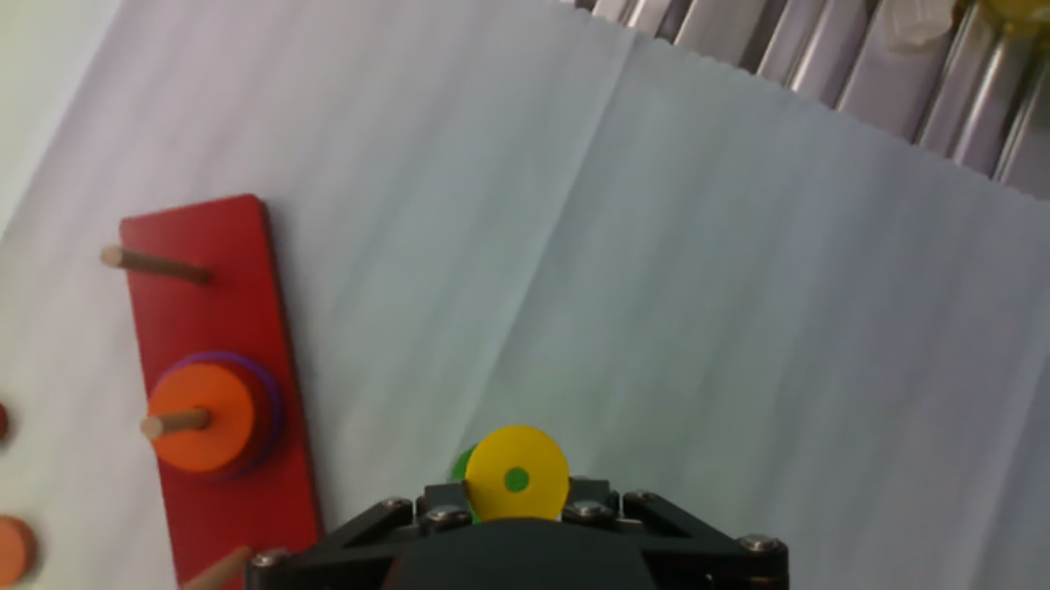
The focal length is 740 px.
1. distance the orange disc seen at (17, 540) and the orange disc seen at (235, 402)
4.8 in
